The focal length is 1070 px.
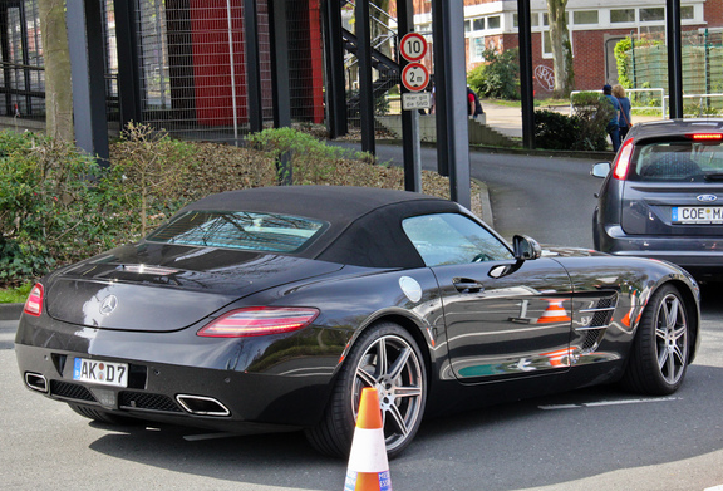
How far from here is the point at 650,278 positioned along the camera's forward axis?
21.9 ft

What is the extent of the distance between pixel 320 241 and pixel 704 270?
506cm

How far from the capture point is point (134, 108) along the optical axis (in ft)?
60.6

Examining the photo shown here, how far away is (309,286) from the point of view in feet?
16.0

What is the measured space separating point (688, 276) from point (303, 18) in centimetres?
2144

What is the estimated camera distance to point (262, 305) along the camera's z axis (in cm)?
466

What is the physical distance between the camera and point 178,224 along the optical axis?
5793mm

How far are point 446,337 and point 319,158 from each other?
952 cm

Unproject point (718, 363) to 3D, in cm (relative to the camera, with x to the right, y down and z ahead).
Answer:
(259, 85, 779)

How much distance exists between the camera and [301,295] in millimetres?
4792

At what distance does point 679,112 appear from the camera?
952 inches

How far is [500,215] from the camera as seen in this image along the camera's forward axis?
16.8 m

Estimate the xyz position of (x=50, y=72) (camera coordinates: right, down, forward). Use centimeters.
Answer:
(-364, -203, 1253)

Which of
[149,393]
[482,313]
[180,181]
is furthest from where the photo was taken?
[180,181]

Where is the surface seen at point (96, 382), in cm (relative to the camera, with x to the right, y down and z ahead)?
(-118, 61, 474)

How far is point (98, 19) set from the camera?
16.7 meters

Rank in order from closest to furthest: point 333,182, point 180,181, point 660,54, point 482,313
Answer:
1. point 482,313
2. point 180,181
3. point 333,182
4. point 660,54

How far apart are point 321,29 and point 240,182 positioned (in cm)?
1351

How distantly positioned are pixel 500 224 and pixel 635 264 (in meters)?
9.16

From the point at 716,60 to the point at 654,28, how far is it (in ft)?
67.8

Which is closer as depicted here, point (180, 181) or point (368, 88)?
point (180, 181)

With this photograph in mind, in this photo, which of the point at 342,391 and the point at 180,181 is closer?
the point at 342,391
